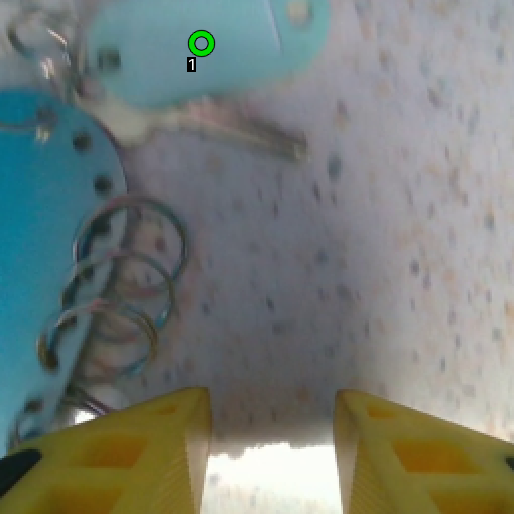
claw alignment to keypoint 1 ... 1.5 cm left / 7.3 cm up.
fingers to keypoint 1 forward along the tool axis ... 3.0 cm.
